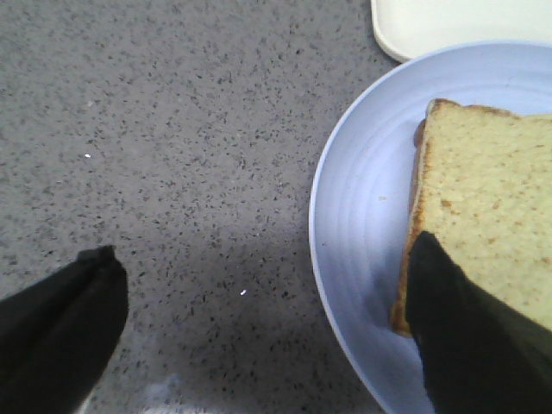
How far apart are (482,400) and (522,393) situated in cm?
1.1

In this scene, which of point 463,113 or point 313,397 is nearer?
point 313,397

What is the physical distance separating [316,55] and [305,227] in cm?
12.0

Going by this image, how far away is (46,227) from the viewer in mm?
241

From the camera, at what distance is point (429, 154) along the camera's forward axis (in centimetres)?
22.4

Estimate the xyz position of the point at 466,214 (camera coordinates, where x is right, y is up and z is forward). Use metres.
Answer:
(0.093, -0.013, 0.209)

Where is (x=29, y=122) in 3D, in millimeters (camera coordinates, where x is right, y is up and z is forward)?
(-156, 42, 270)

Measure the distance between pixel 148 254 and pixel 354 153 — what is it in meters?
0.13

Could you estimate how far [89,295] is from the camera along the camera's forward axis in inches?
3.22

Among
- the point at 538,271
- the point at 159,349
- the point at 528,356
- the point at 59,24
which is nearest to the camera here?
the point at 528,356

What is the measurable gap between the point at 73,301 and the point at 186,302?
0.15 meters

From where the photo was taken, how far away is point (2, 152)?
0.26 m

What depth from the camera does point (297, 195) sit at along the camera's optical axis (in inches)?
9.57

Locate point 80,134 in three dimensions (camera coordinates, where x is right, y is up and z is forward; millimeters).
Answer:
(-122, 33, 264)

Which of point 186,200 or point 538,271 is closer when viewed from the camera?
point 538,271

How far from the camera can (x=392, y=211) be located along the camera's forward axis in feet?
0.76

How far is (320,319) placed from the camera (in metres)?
0.22

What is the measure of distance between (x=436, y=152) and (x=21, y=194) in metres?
0.24

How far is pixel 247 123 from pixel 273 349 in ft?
0.43

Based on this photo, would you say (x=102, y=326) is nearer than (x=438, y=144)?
Yes

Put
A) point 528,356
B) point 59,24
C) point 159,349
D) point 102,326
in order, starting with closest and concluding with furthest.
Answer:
point 528,356 < point 102,326 < point 159,349 < point 59,24

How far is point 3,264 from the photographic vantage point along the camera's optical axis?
0.23 metres

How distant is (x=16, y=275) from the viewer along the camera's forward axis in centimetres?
23.0
